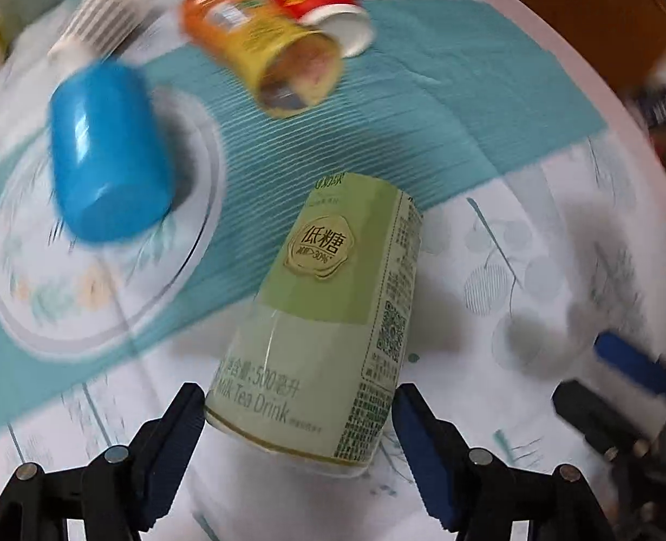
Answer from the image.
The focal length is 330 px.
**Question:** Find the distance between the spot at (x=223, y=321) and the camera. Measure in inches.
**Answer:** Around 6.3 inches.

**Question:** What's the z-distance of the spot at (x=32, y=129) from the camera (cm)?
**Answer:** Around 18.3 centimeters.

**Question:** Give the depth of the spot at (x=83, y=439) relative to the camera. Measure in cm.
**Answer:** Around 13.0 centimeters.

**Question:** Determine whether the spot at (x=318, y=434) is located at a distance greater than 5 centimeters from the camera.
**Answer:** Yes.

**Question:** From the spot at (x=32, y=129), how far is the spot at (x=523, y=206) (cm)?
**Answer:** Around 39.8 centimeters.

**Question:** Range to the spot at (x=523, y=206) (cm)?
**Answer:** Around 20.1 centimeters.

